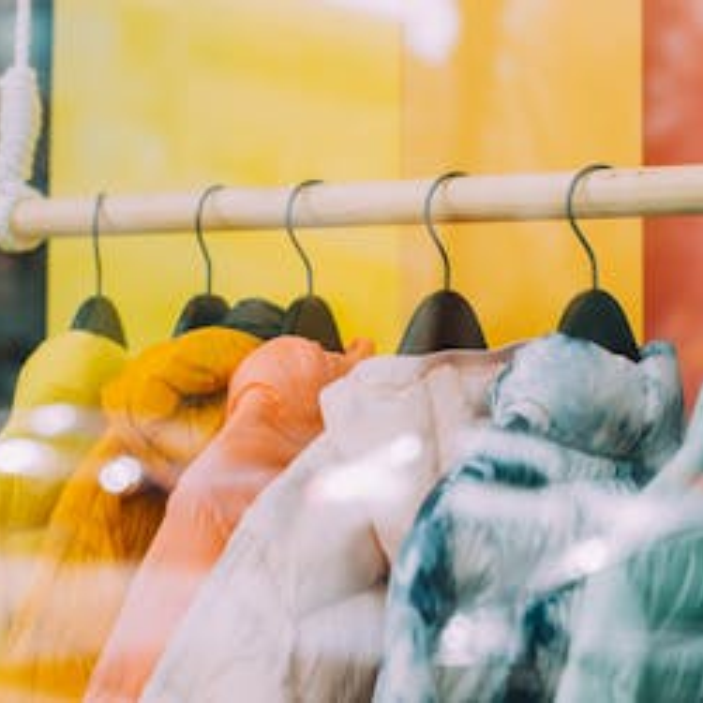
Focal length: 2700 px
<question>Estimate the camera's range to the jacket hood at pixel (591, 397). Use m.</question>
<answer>2.63</answer>
